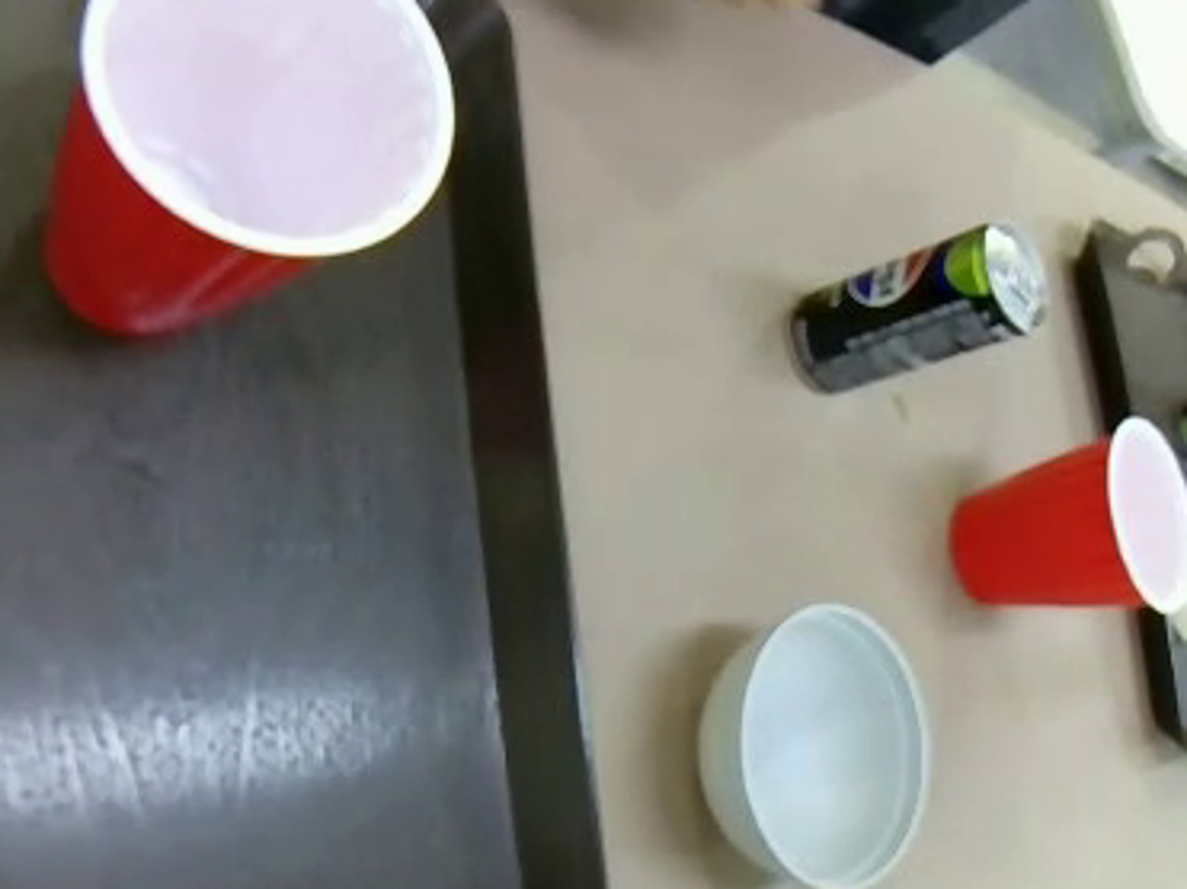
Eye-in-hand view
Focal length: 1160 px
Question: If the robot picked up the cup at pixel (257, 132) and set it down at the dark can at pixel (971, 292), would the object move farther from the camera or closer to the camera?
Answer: farther

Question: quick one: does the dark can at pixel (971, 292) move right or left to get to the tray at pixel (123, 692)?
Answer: left

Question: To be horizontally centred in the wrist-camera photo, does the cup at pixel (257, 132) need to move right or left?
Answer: right

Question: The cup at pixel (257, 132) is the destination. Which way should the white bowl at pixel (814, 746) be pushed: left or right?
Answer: left

